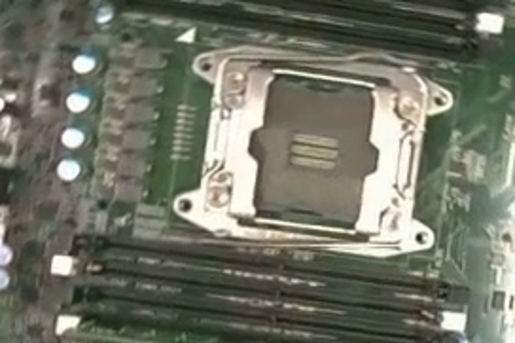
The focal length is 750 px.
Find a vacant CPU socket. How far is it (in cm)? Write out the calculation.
Location: (313, 152)
Edges: (303, 225), (324, 78)
Size in the image = sqrt((324 - 303)^2 + (225 - 78)^2) = 148 px
Actual size ≈ 5.9 cm
Distance = focal length * actual size / size in the image = 750 * 5.9 / 148 = 29.9 cm
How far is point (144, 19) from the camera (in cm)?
29.6
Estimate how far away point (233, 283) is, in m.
0.29
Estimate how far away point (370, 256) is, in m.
0.30
